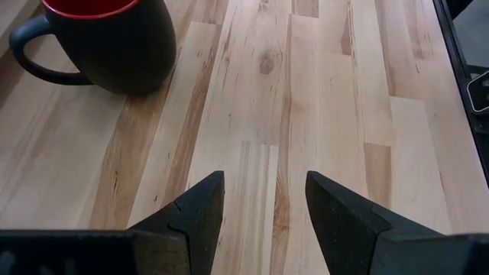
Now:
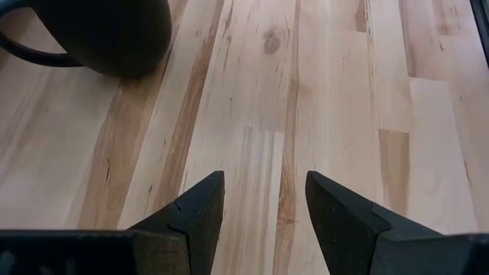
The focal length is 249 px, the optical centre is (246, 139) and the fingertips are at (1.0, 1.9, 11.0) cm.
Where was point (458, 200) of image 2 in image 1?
[435, 208]
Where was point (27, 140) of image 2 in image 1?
[40, 152]
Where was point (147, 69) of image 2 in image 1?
[152, 88]
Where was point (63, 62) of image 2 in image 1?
[75, 80]
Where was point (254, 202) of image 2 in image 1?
[252, 211]
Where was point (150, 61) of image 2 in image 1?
[155, 80]
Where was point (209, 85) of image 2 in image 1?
[210, 102]
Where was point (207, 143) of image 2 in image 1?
[208, 157]
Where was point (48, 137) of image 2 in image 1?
[59, 150]
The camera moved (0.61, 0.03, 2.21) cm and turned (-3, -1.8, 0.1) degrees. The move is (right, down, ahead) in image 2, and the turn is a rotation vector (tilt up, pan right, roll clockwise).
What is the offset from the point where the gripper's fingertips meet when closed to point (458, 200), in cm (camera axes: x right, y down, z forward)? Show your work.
Match in image 1: (435, 208)
Lens distortion: small, but there's too little parallax to triangulate reliably
Depth by eye ≈ 22.6 cm
Right of the camera ≈ 19.6 cm
Down from the camera ≈ 5.6 cm
From the fingertips = (right, down, depth) - fingertips = (19.6, 5.6, 22.6) - (1.0, 1.9, 11.0) = (18.6, 3.7, 11.6) cm
Would the fingertips close on that exact spot? no
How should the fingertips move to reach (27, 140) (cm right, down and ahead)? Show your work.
Match in image 1: (40, 152)
Lens distortion: small
Without the rotation = (40, 152) rotated by (3, 1.8, -0.1) degrees = (53, 139)
Parallax in x = 53 - 27 = 26 px
Pixels from centre = 53 - 246 = -193 px
Depth = (focal length · move right - pixels from centre · move ahead) / parallax = (249 · 0.61 - (-193) · 2.21) / 26 = (151.89 - (-426.53)) / 26 = 578.42 / 26 = 22.2 cm
Right of the camera ≈ -19.8 cm
Down from the camera ≈ 0.0 cm
From the fingertips = (right, down, depth) - fingertips = (-19.8, 0.0, 22.2) - (1.0, 1.9, 11.0) = (-20.8, -1.9, 11.2) cm
Would the fingertips close on that exact spot? no
